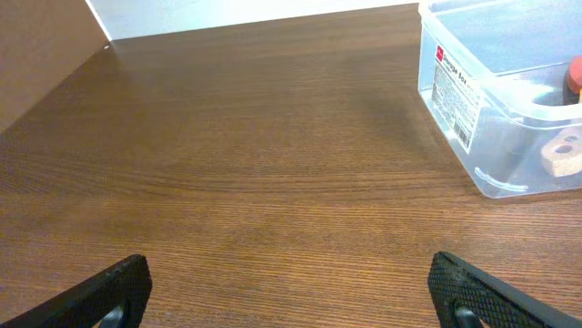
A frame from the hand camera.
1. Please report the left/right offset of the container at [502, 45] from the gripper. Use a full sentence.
For the fingers to line up with the container at [502, 45], the hand should shift 8.8 in to the right.
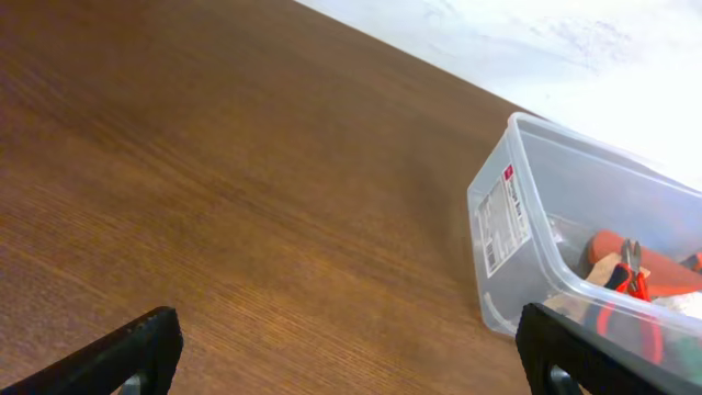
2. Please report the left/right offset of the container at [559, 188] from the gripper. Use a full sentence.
For the fingers to line up with the container at [559, 188], the hand should shift 8.6 in to the right.
